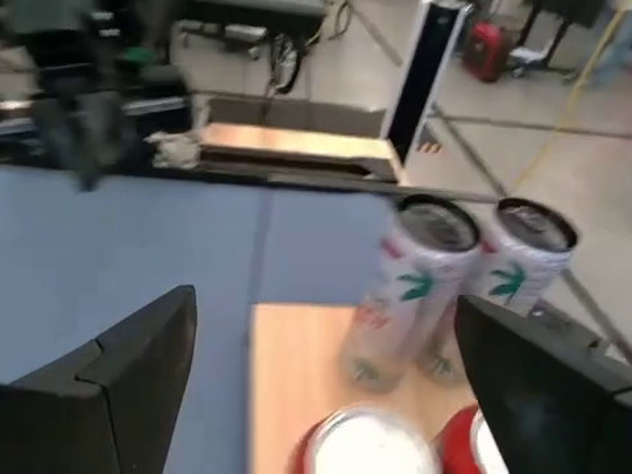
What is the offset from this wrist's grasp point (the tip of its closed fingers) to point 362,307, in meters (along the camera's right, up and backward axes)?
(0.028, -0.031, -0.196)

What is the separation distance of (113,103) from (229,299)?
0.22 meters

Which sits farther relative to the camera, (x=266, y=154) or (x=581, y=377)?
(x=266, y=154)

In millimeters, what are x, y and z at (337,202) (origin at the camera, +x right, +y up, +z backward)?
(30, 50, -612)

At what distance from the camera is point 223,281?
0.46 metres

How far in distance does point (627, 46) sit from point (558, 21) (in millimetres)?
632

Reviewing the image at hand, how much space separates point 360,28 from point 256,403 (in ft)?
14.91

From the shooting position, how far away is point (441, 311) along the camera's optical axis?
283mm

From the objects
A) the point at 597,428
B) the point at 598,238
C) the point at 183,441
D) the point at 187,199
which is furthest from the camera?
the point at 598,238

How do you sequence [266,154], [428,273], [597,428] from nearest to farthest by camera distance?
[597,428]
[428,273]
[266,154]

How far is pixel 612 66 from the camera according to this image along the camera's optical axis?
416.0cm

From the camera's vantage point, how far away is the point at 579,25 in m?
3.87

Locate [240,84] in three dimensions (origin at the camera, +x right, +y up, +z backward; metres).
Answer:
(-0.486, 0.970, -2.695)

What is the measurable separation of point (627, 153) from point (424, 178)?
196.8 cm

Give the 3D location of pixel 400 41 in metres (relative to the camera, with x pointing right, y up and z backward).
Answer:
(0.816, 1.894, -4.169)

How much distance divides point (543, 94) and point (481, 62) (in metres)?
0.64

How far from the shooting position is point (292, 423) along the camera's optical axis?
0.31 m

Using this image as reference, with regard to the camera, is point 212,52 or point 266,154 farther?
point 212,52

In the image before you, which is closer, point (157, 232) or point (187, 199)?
point (157, 232)

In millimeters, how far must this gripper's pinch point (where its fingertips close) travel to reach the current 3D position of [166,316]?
43

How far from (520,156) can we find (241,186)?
9.099 ft

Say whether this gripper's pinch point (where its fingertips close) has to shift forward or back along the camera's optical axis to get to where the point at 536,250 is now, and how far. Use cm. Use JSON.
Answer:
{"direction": "forward", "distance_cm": 15.2}

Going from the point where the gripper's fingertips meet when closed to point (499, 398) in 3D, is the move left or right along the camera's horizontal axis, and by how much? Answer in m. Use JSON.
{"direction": "right", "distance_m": 0.033}

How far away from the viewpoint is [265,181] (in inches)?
23.81

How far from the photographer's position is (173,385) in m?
0.09

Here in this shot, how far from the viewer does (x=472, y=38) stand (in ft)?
13.21

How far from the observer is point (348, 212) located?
0.60 meters
